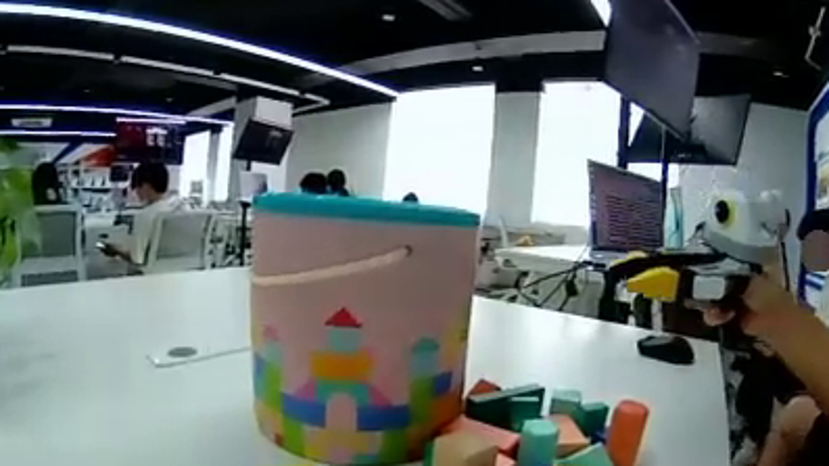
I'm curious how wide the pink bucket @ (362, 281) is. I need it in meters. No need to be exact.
0.17m.
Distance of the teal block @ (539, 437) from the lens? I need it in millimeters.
306mm.
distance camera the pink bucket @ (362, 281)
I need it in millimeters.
295mm.
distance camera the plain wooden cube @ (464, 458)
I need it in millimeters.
246mm.
